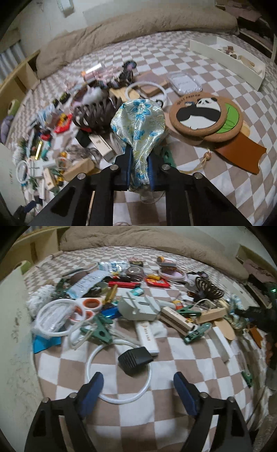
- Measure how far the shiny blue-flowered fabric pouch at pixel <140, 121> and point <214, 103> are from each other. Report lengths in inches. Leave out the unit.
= 5.0
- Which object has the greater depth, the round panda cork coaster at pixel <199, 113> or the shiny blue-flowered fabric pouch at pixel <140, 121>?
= round panda cork coaster
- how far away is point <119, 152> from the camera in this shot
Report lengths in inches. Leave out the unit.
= 6.0
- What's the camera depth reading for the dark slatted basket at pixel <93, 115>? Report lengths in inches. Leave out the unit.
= 6.3
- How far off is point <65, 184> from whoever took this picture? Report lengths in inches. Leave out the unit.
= 5.6
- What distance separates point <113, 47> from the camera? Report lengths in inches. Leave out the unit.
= 20.2
